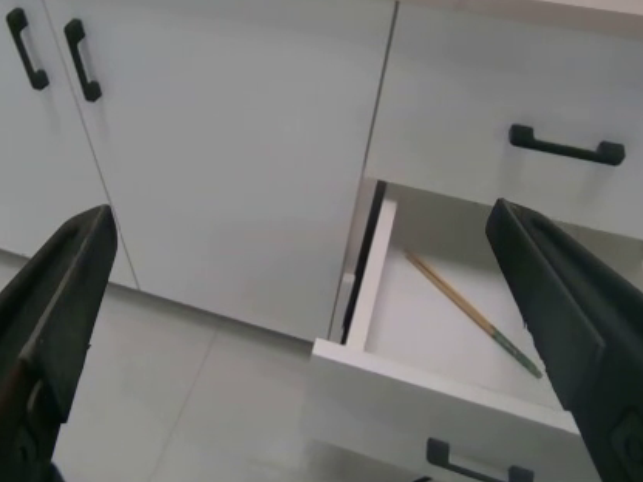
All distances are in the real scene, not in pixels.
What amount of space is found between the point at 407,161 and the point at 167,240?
1.441 feet

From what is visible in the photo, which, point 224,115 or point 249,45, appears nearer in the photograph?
point 249,45

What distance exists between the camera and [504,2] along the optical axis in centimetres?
44.2

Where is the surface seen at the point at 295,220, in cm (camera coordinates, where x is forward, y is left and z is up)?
(73.2, 3.9, 3.1)

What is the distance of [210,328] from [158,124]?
1.795 feet

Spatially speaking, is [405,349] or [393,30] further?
[405,349]

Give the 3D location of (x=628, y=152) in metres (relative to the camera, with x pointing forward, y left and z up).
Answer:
(0.540, -0.303, 0.089)

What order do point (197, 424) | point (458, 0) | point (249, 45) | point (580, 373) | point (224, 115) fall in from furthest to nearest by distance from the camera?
point (197, 424) > point (224, 115) > point (249, 45) > point (458, 0) > point (580, 373)

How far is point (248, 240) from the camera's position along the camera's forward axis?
793 millimetres

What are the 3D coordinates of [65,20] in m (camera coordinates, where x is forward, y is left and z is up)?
(0.562, 0.298, 0.257)

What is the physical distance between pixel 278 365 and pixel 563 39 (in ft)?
2.551

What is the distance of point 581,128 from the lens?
532 mm

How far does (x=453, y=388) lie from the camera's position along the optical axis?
478 mm

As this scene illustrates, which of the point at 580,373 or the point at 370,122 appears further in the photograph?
the point at 370,122

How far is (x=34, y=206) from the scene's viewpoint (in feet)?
2.819

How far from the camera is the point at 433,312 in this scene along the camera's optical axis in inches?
28.93

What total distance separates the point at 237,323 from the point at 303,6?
738 millimetres

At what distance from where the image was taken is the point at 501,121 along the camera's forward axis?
0.544m

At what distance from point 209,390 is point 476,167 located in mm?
681

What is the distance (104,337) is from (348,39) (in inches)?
32.32

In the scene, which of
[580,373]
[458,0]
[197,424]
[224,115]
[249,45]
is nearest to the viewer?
[580,373]

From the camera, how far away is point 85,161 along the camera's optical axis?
2.420ft

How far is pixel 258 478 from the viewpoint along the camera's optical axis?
910mm
